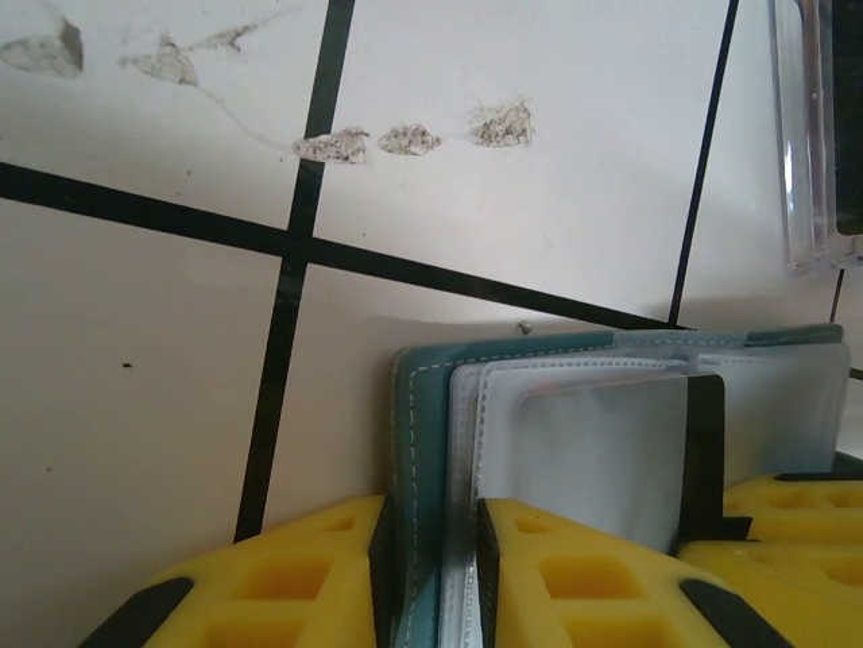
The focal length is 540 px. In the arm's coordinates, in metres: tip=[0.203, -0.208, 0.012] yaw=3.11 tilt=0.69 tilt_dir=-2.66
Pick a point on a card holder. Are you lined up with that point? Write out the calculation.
Card holder: pixel (421, 407)
Where the gripper would land if lowered straight down: (437, 521)
Error right in the picture ≈ -0.004 m
Error up in the picture ≈ 0.022 m
Picture right, in the arm's axes = (cos(yaw), sin(yaw)) = (cos(3.11), sin(3.11)) = (-1.000, 0.032)
Picture up, in the arm's axes = (-sin(yaw), cos(yaw)) = (-0.032, -1.000)
Move = error right × picture right + error up × picture up = -0.004 × (-1.000, 0.032) + 0.022 × (-0.032, -1.000) = (0.003, -0.022) m
Goal = tip + move = (0.203, -0.208) + (0.003, -0.022) = (0.206, -0.230) m
Length of the move = √(0.003² + (-0.022)²) = 0.022 m
Lined up (within 0.02 m)? 0.022 ≥ 0.02, so no
